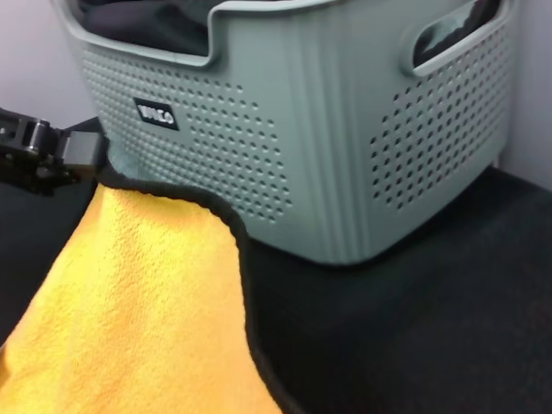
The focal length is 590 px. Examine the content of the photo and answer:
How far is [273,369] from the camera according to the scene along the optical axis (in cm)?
33.8

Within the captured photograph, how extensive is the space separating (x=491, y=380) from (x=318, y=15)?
0.206 m

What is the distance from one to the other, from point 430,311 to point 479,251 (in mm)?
67

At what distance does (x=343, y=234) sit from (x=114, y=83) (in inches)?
8.87

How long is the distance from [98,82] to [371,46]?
0.885 ft

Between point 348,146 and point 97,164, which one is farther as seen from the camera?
point 97,164

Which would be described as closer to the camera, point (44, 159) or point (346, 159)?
point (346, 159)

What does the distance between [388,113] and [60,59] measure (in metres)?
0.475

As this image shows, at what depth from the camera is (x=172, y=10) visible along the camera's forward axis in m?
0.365

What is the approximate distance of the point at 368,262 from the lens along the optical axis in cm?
40.2

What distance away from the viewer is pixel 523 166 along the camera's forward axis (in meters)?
0.488

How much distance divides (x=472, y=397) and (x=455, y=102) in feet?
0.619

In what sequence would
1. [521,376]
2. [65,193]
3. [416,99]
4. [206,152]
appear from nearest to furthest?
[521,376], [416,99], [206,152], [65,193]

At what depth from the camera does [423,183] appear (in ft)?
1.315

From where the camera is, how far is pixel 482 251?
1.294 ft

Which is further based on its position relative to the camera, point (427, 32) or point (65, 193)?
point (65, 193)

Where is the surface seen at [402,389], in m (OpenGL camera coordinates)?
(0.066, -0.095, -0.312)

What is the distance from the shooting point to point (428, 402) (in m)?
0.302

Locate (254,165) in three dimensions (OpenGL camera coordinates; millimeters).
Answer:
(-14, 27, -386)

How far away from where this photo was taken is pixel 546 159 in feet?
1.532

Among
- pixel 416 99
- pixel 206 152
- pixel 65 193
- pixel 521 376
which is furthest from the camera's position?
pixel 65 193

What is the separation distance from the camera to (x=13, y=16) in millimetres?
640

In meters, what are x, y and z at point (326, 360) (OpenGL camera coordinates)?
(0.028, -0.087, -0.337)
